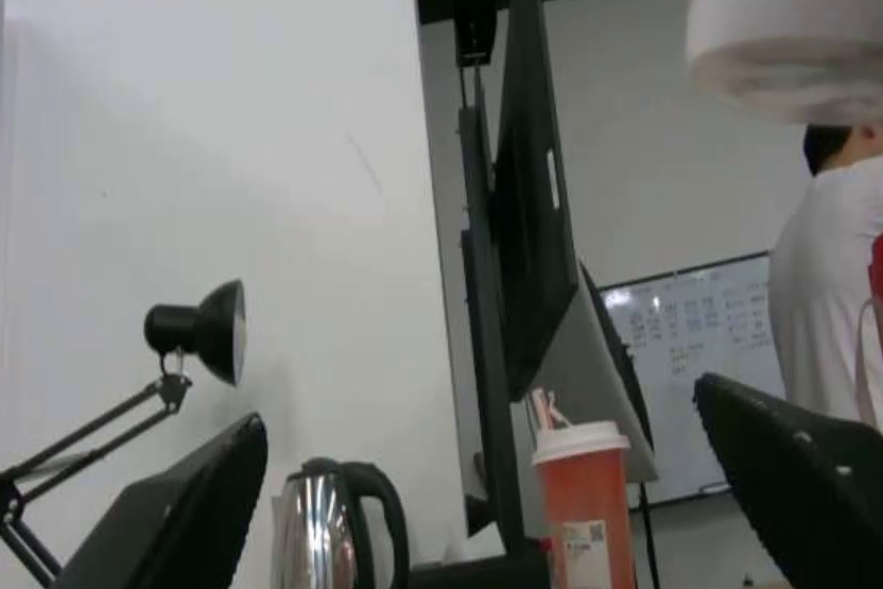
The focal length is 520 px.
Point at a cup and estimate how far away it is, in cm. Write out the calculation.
Location: (578, 461)
Edge pixels: (556, 577), (633, 572)
Apparent size = sqrt((633 - 556)^2 + (577 - 572)^2) = 77 px
Real size: about 6.6 cm
Depth = focal length * real size / apparent size = 520 * 6.6 / 77 = 44.6 cm
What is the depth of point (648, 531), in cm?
266.7
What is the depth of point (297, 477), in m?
0.791
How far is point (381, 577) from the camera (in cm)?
87.6
